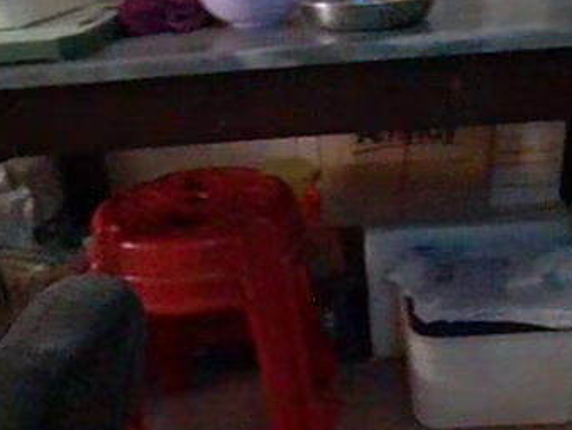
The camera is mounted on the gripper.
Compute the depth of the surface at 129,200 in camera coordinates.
Roughly 39.3in.

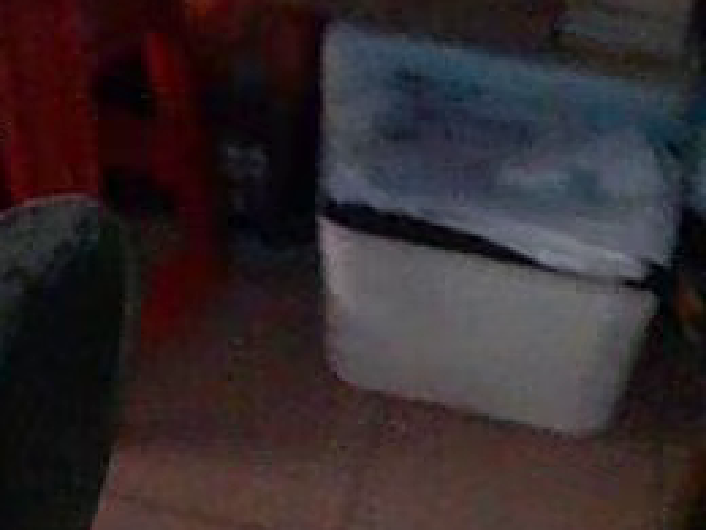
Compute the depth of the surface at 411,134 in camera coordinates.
Roughly 39.0in.

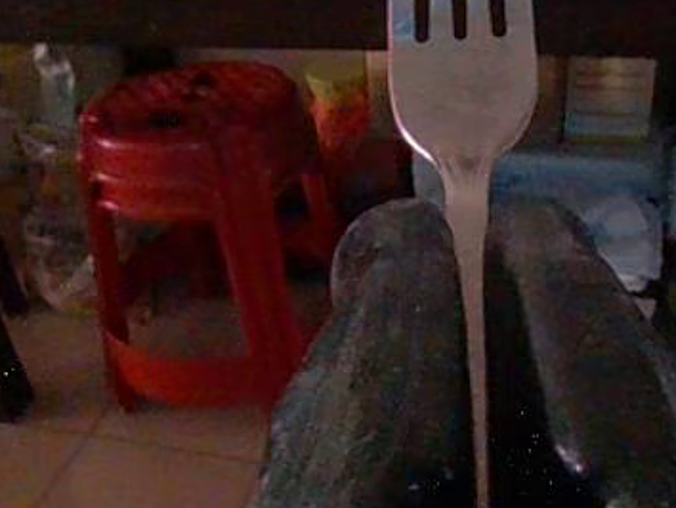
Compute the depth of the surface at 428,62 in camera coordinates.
Roughly 4.5in.

